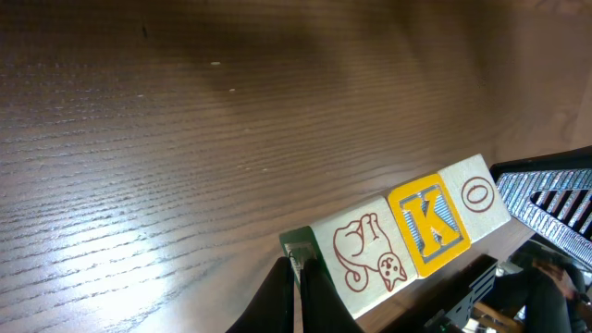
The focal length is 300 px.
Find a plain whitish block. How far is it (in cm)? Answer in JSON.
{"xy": [475, 197], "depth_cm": 11.3}
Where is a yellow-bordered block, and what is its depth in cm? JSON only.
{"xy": [430, 225], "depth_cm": 10.5}
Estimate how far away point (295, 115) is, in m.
0.21
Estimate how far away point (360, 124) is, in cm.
25.0
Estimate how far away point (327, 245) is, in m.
0.09
